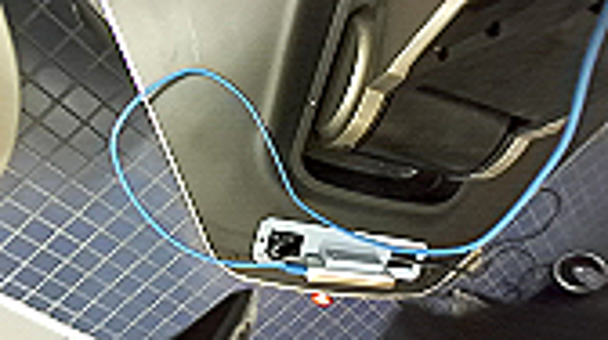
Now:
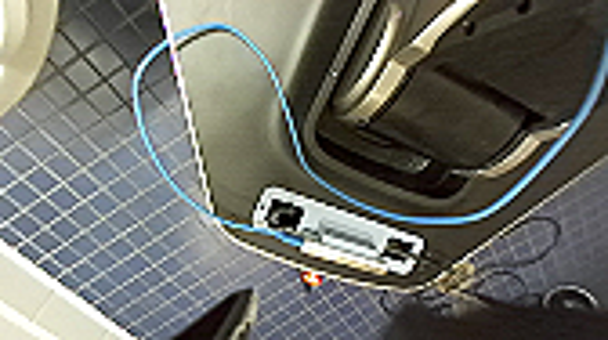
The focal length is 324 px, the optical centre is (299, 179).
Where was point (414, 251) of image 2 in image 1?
[418, 258]
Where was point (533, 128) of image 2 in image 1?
[519, 131]
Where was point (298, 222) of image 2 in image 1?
[299, 250]
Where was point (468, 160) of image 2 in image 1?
[461, 167]
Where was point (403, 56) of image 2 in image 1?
[379, 84]
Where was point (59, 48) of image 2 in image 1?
[33, 99]
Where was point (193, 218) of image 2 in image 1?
[196, 245]
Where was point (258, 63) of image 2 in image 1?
[236, 100]
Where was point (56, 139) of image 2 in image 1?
[45, 188]
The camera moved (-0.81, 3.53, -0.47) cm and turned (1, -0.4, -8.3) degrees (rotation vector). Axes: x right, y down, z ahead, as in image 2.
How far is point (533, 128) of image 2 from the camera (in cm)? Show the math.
Match in image 1: (519, 131)
Lens distortion: small
With the camera's turn undone = (519, 131) rotated by (-1, 0.4, 8.3) degrees = (526, 169)
Parallax in y = 169 - 128 = 41 px
Pixels from centre = 169 - 179 = -10 px
Depth = (focal length * move down - pixels from centre * move ahead) / parallax = (324 * 3.53 - (-10) * (-0.47)) / 41 = (1143.72 - 4.7) / 41 = 1139.02 / 41 = 27.8 cm
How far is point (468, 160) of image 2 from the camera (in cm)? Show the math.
Match in image 1: (461, 167)
Lens distortion: small
With the camera's turn undone = (461, 167) rotated by (-1, 0.4, 8.3) degrees = (463, 196)
Parallax in y = 196 - 160 = 36 px
Pixels from centre = 196 - 179 = 17 px
Depth = (focal length * move down - pixels from centre * move ahead) / parallax = (324 * 3.53 - 17 * (-0.47)) / 36 = (1143.72 - (-7.99)) / 36 = 1151.71 / 36 = 32.0 cm
